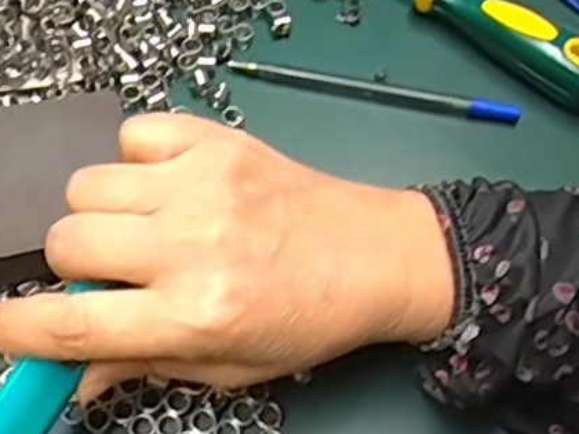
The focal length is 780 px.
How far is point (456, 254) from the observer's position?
0.259 metres

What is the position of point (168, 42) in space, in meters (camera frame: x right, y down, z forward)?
(-0.060, -0.087, 0.381)

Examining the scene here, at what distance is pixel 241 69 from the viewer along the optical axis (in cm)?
38.4

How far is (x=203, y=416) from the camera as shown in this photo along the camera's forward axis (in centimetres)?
30.3

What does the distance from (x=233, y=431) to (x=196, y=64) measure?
0.576ft

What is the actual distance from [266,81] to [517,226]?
0.163 m

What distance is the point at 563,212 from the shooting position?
0.933ft

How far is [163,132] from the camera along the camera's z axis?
0.796ft

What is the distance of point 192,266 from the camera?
0.732ft

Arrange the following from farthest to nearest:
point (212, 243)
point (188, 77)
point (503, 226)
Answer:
point (188, 77)
point (503, 226)
point (212, 243)

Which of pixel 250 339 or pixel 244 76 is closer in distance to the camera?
pixel 250 339

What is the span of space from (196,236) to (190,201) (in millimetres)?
11

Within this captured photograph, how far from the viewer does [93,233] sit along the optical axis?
0.227 m

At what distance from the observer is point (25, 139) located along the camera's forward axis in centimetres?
31.5

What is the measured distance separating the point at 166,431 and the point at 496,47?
241mm

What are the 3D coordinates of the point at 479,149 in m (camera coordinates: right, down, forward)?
(0.094, -0.034, 0.391)

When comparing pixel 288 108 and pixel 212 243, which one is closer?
pixel 212 243

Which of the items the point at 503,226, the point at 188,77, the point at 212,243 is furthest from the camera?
the point at 188,77

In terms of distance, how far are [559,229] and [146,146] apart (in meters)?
0.146

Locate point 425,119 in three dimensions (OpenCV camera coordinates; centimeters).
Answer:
(6.6, -4.8, 38.3)

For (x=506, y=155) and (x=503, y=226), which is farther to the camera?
(x=506, y=155)

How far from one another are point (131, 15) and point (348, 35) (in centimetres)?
11.1

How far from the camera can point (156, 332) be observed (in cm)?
22.0
